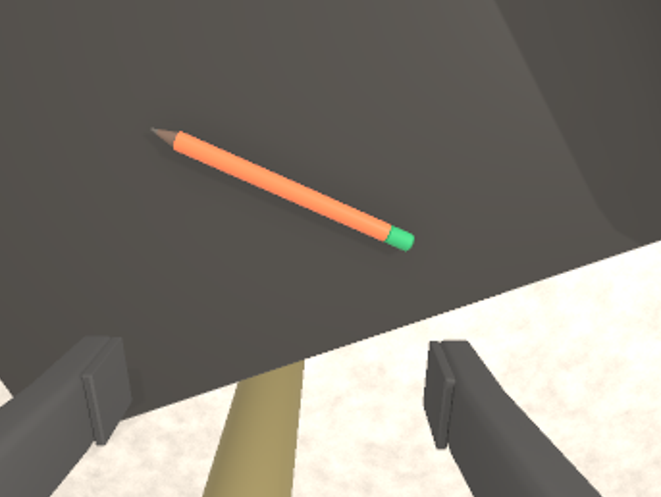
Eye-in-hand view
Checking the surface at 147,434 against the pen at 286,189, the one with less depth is the pen at 286,189.
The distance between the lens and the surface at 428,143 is 9 inches.
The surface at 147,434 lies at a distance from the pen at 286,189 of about 46 inches.
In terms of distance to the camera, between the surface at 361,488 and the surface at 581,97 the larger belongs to the surface at 361,488.
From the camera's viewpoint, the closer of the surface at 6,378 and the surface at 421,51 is the surface at 421,51.
